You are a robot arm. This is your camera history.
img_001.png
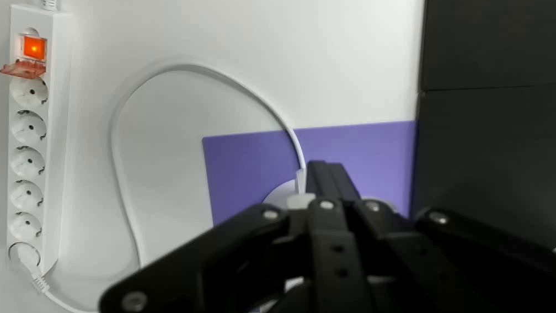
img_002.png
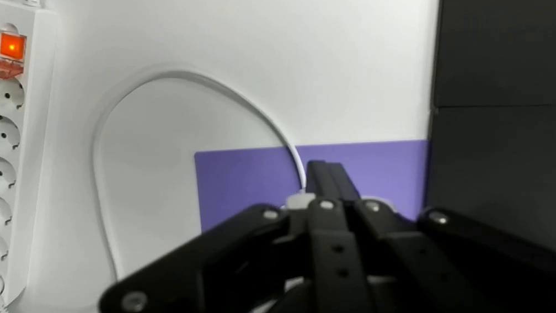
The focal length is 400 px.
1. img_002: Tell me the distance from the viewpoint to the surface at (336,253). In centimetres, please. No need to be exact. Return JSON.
{"result_cm": 10}
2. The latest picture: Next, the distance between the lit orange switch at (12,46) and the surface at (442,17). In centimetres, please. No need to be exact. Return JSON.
{"result_cm": 41}
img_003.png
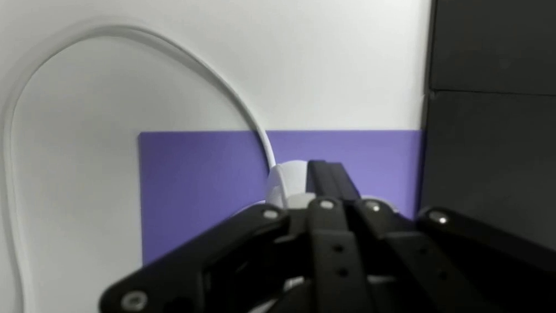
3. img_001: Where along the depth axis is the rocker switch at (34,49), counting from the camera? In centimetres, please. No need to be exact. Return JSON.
{"result_cm": 40}
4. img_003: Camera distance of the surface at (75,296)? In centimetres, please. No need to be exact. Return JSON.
{"result_cm": 35}
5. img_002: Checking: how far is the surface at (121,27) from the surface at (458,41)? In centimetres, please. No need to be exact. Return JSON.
{"result_cm": 34}
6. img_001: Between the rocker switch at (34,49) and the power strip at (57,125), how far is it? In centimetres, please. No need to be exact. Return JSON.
{"result_cm": 9}
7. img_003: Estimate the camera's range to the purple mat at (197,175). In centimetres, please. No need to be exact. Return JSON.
{"result_cm": 35}
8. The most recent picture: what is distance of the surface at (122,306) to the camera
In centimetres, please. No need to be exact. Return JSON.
{"result_cm": 8}
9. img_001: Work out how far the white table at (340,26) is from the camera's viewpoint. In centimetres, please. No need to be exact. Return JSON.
{"result_cm": 44}
